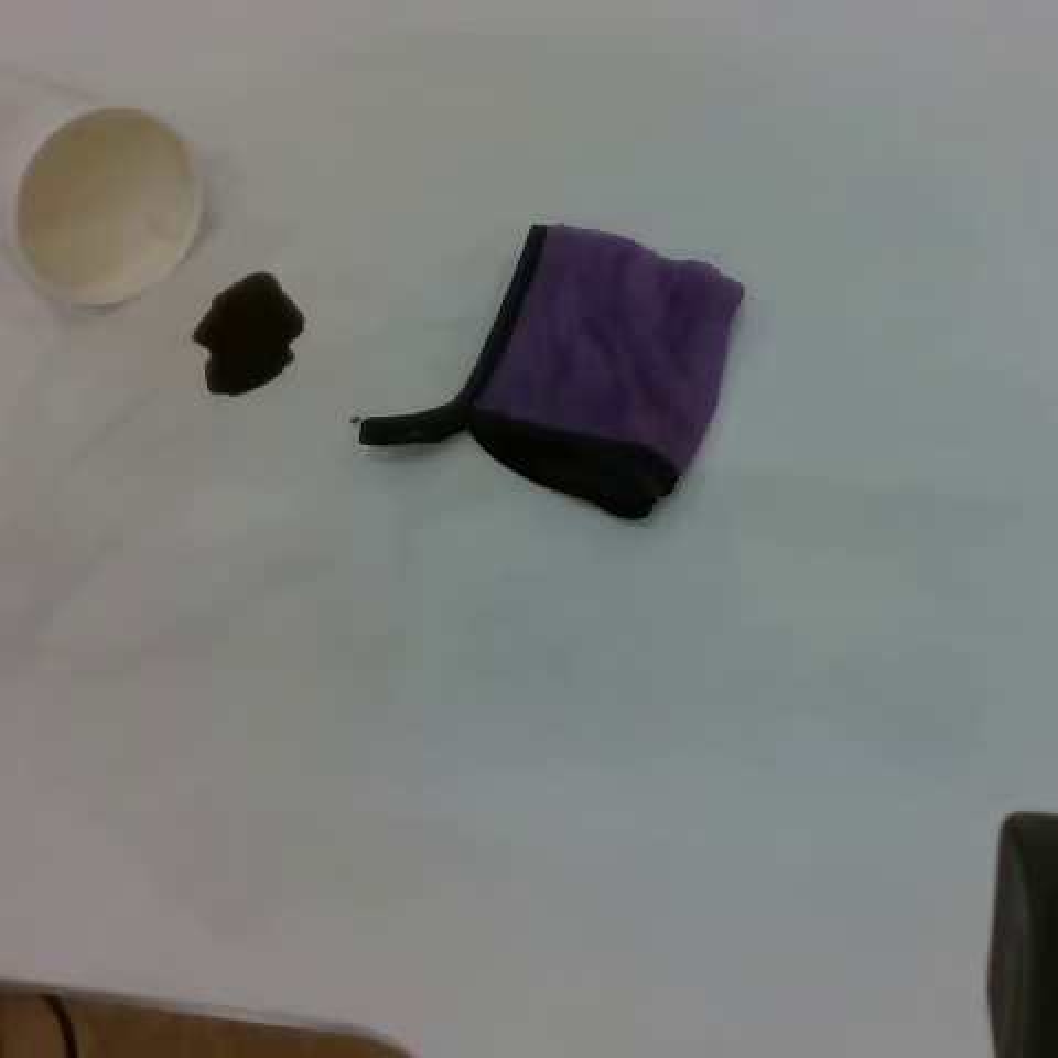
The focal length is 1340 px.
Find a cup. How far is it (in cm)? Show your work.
Location: (100, 181)
Edge pixels: (101, 104), (101, 303)
Size in the image = 303 - 104 = 199 px
Actual size: about 8.8 cm
Depth = focal length * actual size / size in the image = 1340 * 8.8 / 199 = 59.3 cm
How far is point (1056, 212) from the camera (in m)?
0.644
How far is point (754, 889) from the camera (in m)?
0.486
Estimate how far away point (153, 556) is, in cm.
55.6
